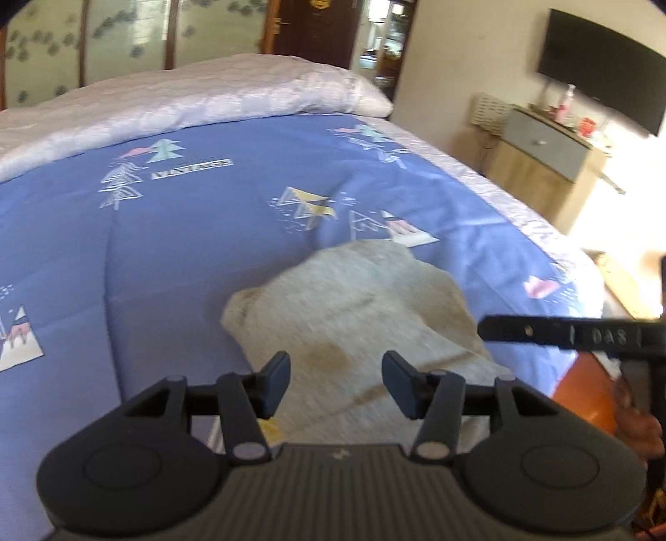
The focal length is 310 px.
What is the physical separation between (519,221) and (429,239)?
297 millimetres

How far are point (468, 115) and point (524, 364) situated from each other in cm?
178.8

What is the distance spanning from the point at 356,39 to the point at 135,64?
197.7 centimetres

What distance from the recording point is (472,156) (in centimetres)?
166.6

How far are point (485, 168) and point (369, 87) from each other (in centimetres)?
97.1

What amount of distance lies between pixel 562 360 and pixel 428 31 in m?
2.281

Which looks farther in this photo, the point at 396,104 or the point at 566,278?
the point at 396,104

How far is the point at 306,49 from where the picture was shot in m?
2.074

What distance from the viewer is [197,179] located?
531mm

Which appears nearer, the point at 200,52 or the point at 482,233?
the point at 482,233

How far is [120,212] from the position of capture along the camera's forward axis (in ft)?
1.383

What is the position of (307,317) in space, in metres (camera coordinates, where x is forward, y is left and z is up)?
(0.238, 0.027, -0.024)

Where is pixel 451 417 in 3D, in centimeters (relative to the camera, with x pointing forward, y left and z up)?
(7.0, -2.7, -3.3)

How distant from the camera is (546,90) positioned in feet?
3.686

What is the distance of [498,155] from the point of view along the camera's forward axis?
118.5 centimetres

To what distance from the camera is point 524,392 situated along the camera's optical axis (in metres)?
0.082

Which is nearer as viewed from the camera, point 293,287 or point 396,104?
point 293,287

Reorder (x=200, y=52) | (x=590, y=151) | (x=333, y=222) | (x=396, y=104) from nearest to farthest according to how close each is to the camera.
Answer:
(x=333, y=222), (x=590, y=151), (x=200, y=52), (x=396, y=104)

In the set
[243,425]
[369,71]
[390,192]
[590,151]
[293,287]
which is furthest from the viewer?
[369,71]

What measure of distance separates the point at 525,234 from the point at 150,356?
0.681 m

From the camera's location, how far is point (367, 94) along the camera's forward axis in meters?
0.978

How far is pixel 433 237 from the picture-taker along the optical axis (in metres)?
0.494

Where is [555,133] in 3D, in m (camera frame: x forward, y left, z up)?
(0.910, -0.840, 0.600)
